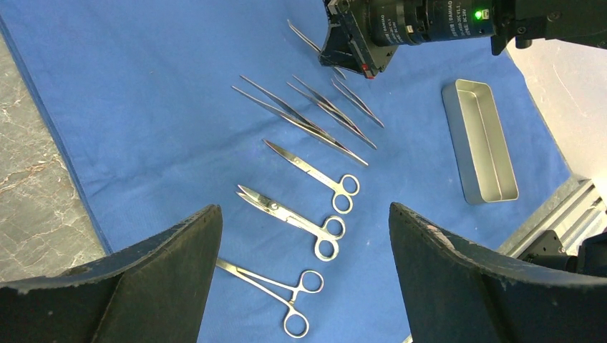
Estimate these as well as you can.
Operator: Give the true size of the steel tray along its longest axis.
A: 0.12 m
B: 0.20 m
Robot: B
